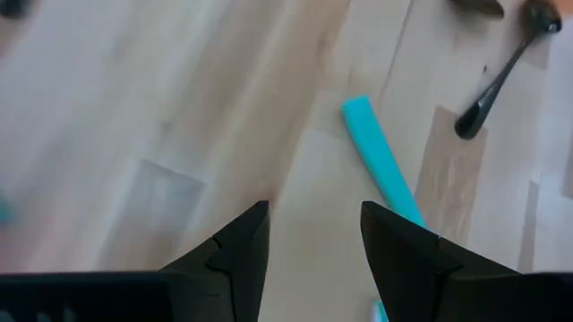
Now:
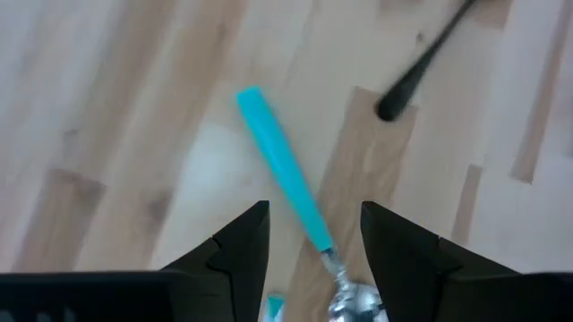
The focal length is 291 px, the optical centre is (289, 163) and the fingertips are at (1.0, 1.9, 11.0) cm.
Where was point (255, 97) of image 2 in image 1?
[363, 102]
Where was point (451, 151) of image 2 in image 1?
[515, 168]
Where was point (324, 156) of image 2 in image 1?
[416, 166]
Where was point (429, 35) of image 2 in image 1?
[491, 68]
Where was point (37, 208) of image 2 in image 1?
[125, 203]
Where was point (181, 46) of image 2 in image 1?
[284, 51]
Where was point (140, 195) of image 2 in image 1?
[243, 194]
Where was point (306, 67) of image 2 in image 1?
[397, 84]
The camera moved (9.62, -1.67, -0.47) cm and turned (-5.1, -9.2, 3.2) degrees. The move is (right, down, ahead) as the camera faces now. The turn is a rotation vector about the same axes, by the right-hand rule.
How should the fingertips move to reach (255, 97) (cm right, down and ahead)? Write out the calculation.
Match in image 1: (363, 102)
Lens distortion: small
Without the rotation = (363, 102) rotated by (5.1, 9.2, -3.2) degrees = (413, 64)
Disparity in x = 413 − 255 = 158 px
Pixels from centre = 413 − 289 = 124 px
Depth = (focal length × move right − pixels from centre × move ahead) / disparity = (291 × 9.62 − 124 × (-0.47)) / 158 = (2799.42 − (-58.28)) / 158 = 2857.7 / 158 = 18.1 cm
Right of the camera = (x − centre x) × depth / focal length = (255 − 289) × 18.1 / 291 = -2.1 cm
Down from the camera = (y − centre y) × depth / focal length = (97 − 163) × 18.1 / 291 = -4.1 cm
From the fingertips = (right, down, depth) − fingertips = (-2.1, -4.1, 18.1) − (1.0, 1.9, 11.0) = (-3.1, -6.0, 7.1) cm
Is that point where the fingertips would close? no
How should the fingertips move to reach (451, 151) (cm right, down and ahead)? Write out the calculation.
Match in image 1: (515, 168)
Lens distortion: small
Without the rotation = (515, 168) rotated by (5.1, 9.2, -3.2) degrees = (602, 125)
Disparity in x = 602 − 451 = 151 px
Pixels from centre = 602 − 289 = 313 px
Depth = (focal length × move right − pixels from centre × move ahead) / disparity = (291 × 9.62 − 313 × (-0.47)) / 151 = (2799.42 − (-147.11)) / 151 = 2946.53 / 151 = 19.5 cm
Right of the camera = (x − centre x) × depth / focal length = (451 − 289) × 19.5 / 291 = 10.9 cm
Down from the camera = (y − centre y) × depth / focal length = (151 − 163) × 19.5 / 291 = -0.8 cm
From the fingertips = (right, down, depth) − fingertips = (10.9, -0.8, 19.5) − (1.0, 1.9, 11.0) = (9.9, -2.7, 8.5) cm
Is that point where the fingertips would close? no
